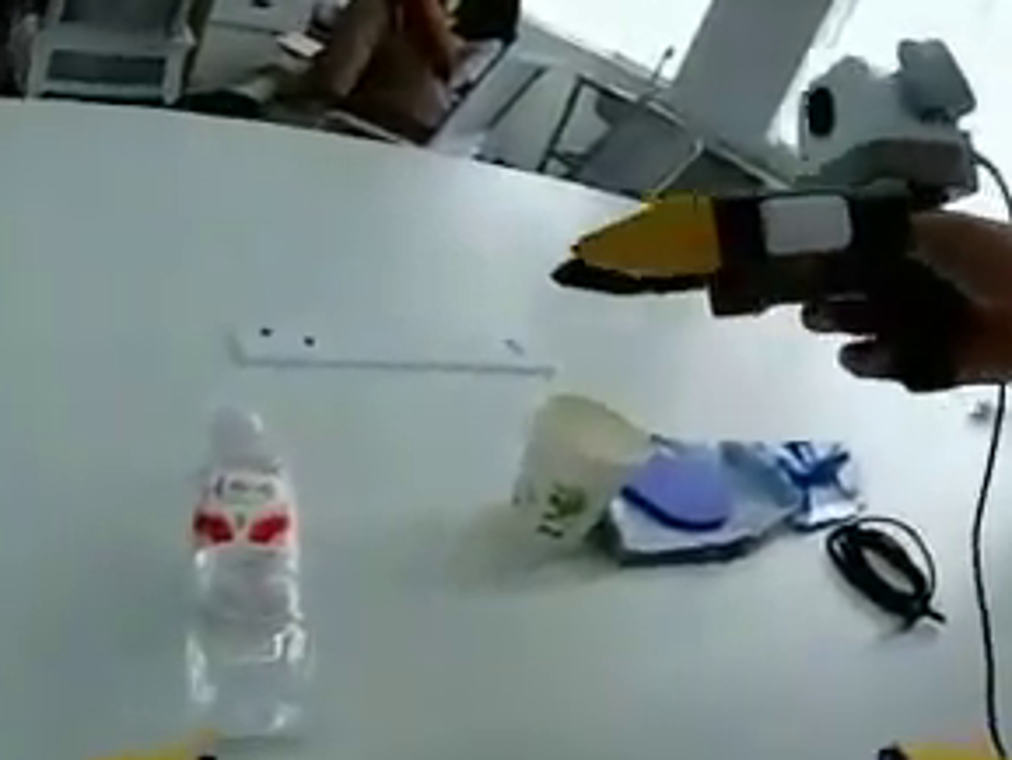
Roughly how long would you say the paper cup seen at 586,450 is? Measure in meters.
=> 0.089 m
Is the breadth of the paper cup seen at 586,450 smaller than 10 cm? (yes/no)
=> yes
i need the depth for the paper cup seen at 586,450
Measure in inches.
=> 16.8 in
